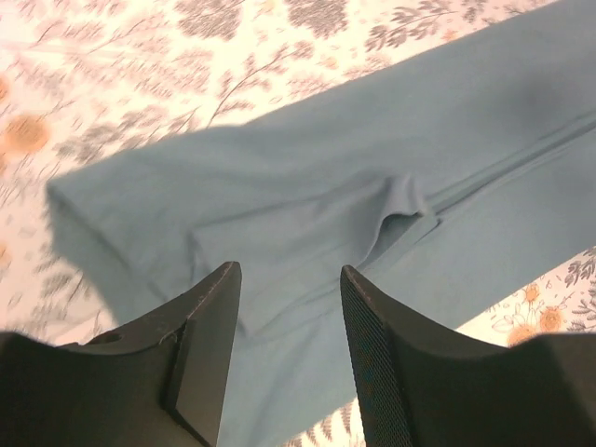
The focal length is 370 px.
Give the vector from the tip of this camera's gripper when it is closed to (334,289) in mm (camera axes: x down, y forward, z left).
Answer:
(35, 162, -39)

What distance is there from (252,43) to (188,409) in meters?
0.304

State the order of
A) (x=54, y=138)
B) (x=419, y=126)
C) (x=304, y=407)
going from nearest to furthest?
(x=54, y=138)
(x=304, y=407)
(x=419, y=126)

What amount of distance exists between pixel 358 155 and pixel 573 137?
0.256 m

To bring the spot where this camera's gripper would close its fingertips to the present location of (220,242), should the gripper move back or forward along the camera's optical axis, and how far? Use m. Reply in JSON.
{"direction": "forward", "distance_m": 0.144}

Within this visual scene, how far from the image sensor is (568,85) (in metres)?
0.392

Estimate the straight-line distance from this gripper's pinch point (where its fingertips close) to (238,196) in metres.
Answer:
0.165

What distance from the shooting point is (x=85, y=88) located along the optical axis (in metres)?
0.278

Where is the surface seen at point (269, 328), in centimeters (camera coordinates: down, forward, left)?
(8.4, 30.2, 1.7)

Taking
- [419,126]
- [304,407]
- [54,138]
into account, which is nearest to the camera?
[54,138]

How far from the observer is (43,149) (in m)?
0.270

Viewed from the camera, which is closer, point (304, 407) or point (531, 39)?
point (304, 407)

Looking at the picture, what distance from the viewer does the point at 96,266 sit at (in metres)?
0.276

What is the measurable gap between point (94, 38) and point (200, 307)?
0.924ft

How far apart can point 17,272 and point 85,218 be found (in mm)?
60

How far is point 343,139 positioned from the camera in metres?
0.326

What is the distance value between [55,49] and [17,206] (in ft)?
0.399

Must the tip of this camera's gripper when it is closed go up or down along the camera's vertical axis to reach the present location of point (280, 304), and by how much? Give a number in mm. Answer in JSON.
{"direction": "down", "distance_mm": 46}

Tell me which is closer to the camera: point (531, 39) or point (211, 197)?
point (211, 197)

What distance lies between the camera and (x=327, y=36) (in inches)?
12.88

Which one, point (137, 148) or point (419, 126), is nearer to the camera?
point (137, 148)

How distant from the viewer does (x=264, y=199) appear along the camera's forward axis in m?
0.305

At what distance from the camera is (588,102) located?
0.398 metres

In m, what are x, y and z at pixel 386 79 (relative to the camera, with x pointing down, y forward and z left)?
(-0.137, 0.339, -0.090)

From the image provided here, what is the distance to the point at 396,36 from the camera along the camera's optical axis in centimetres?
34.4

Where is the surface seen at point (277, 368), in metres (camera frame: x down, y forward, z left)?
(0.118, 0.304, 0.011)

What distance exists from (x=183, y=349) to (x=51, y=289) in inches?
9.83
